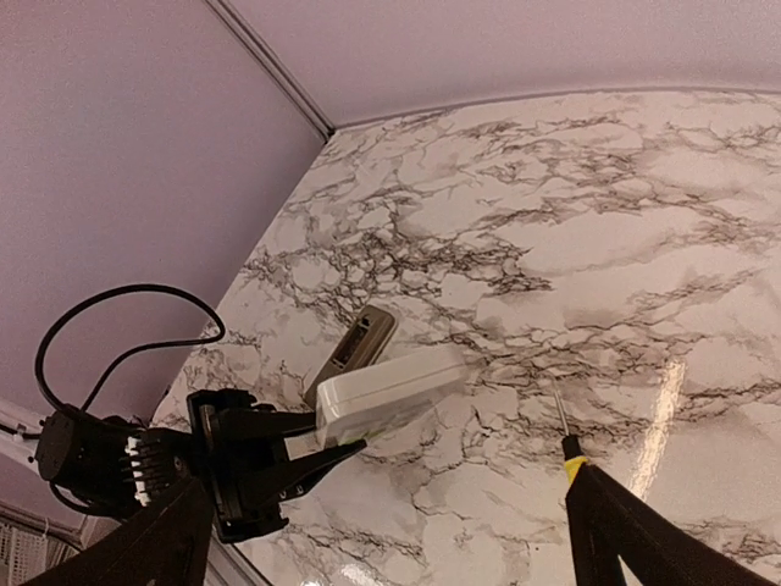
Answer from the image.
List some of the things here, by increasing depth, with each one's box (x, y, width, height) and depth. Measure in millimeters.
yellow black screwdriver: [553, 387, 35, 98]; 270 mm
gray rectangular device: [304, 305, 93, 105]; 443 mm

